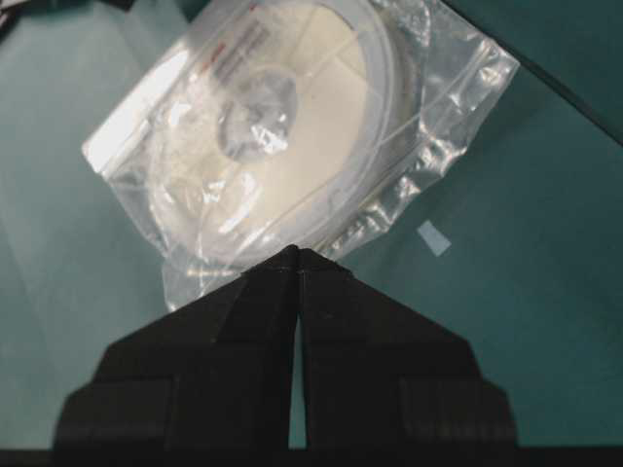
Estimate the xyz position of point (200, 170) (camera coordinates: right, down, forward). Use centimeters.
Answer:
(-6.2, -4.1, 36.5)

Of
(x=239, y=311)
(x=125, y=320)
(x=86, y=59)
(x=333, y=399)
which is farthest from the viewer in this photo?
(x=86, y=59)

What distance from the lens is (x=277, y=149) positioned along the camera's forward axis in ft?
1.11

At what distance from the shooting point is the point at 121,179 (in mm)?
405

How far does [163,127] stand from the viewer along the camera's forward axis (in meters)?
0.39

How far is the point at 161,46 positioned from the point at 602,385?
33.3 centimetres

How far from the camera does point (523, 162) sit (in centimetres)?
27.1

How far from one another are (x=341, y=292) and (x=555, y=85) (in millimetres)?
200

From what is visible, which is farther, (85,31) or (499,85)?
(85,31)

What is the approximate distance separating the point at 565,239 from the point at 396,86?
0.11 metres

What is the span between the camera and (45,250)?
1.440 ft

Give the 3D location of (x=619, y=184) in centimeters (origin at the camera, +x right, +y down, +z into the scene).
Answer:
(12.2, -2.3, 24.7)

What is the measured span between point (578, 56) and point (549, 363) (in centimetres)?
12.8

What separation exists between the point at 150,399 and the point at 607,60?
24.7 cm

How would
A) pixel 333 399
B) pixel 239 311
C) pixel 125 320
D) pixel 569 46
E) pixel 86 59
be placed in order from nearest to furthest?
pixel 333 399 → pixel 239 311 → pixel 569 46 → pixel 125 320 → pixel 86 59

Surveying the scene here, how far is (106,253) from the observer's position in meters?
0.40

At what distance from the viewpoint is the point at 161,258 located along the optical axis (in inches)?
14.75

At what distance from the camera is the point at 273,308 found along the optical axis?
0.11m

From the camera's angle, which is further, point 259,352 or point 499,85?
point 499,85

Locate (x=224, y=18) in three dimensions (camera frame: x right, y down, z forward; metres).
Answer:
(-0.050, -0.135, 0.381)

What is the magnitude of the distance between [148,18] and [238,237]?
193mm

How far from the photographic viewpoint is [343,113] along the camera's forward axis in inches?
12.61

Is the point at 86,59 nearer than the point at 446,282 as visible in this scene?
No
